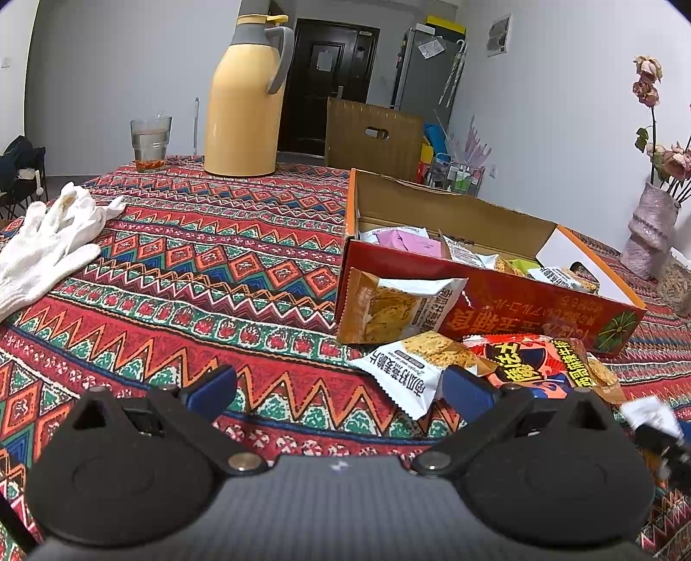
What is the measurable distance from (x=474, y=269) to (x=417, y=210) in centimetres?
22.9

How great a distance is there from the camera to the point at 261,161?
538 mm

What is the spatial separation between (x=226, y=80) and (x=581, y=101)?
4.574 ft

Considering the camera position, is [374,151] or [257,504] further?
[374,151]

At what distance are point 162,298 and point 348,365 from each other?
152mm

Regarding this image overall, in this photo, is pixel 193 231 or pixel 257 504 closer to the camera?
pixel 257 504

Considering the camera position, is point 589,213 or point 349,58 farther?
point 349,58

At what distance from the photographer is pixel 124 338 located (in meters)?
0.186

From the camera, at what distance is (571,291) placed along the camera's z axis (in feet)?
0.692

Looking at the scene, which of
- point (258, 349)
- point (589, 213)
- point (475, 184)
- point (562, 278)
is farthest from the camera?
point (475, 184)

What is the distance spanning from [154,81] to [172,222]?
9.257 feet

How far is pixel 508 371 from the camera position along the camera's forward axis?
7.32 inches

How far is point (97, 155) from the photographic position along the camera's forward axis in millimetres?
2356

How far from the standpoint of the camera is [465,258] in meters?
0.247

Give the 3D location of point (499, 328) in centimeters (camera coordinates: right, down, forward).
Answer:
(12.8, 3.2, 23.7)

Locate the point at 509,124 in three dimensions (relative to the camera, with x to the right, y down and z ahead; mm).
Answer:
(1018, -987, 1567)

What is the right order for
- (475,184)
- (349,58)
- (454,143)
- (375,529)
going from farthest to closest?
1. (349,58)
2. (454,143)
3. (475,184)
4. (375,529)

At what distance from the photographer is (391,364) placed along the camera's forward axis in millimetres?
185

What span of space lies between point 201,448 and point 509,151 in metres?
2.015

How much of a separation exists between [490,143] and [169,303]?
2.176m

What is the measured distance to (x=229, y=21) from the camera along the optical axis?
1.823 metres

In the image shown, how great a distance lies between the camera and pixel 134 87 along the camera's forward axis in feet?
6.708

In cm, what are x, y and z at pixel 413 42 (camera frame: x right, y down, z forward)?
(66.7, -225.5, 226.5)
